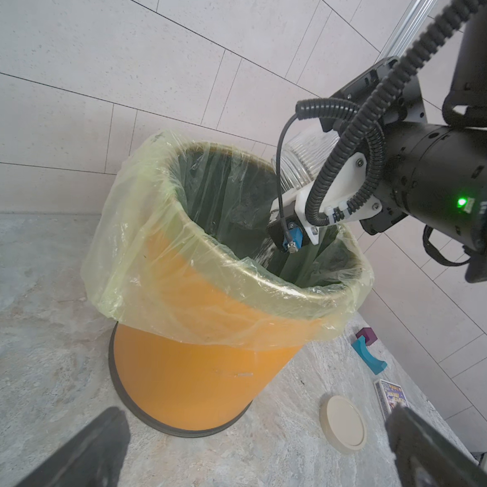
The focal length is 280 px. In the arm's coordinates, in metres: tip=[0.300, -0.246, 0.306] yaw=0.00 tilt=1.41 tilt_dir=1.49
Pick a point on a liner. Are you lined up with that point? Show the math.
Liner: at (140, 253)
Where the gripper would land if lowered straight down: below the picture
Offset right in the picture ≈ -0.070 m
Offset up in the picture ≈ 0.129 m
Picture right, in the arm's axes = (cos(yaw), sin(yaw)) = (cos(0.00), sin(0.00)) = (1.000, 0.000)
Picture up, in the arm's axes = (-sin(yaw), cos(yaw)) = (0.000, 1.000)
Move = offset right × picture right + offset up × picture up = -0.070 × (1.000, 0.000) + 0.129 × (0.000, 1.000) = (-0.070, 0.129) m
Goal = tip + move = (0.300, -0.246) + (-0.070, 0.129) = (0.230, -0.117) m
Distance to move = √((-0.070)² + 0.129²) = 0.147 m
Lined up (within 0.02 m)? 0.147 ≥ 0.02, so no
